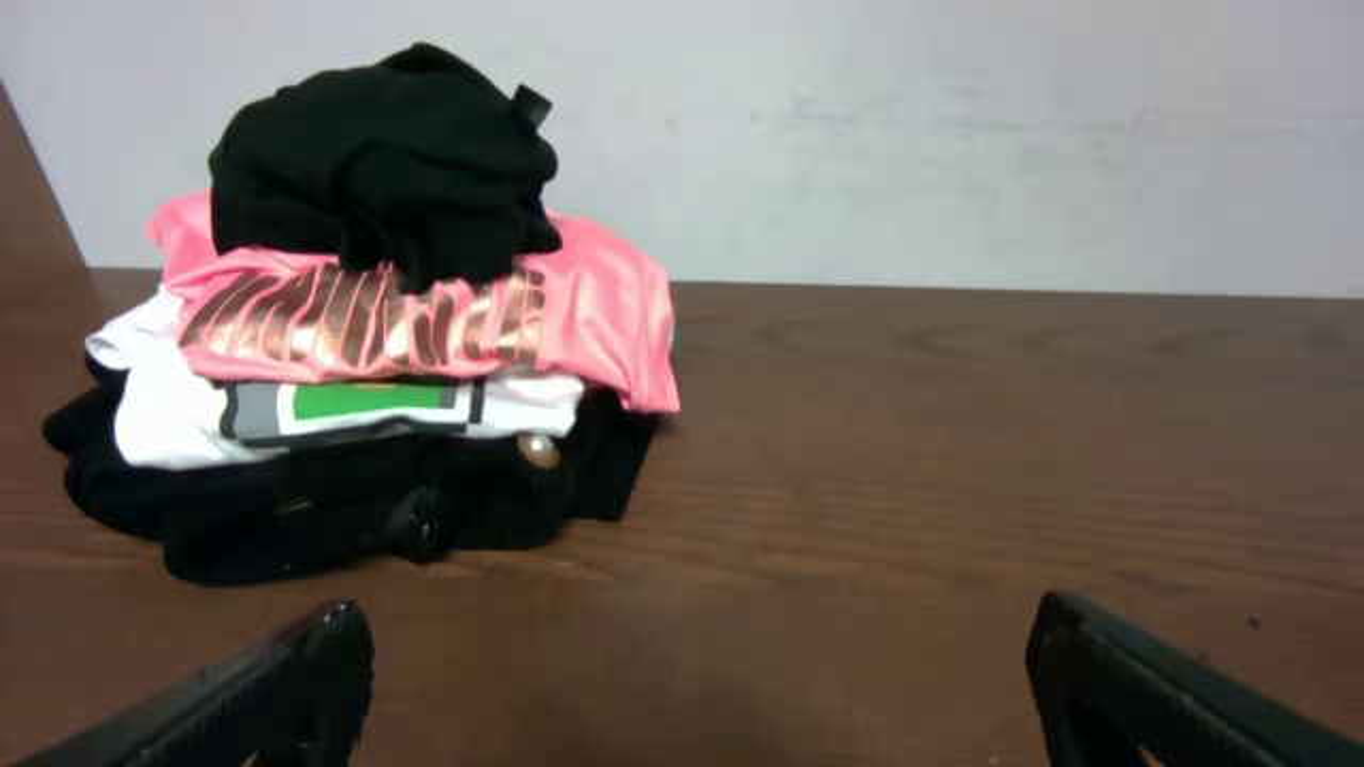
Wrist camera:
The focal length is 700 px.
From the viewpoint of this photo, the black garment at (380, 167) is two hundred ninety-three millimetres away.
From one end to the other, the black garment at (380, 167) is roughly one hundred fifty-nine millimetres.
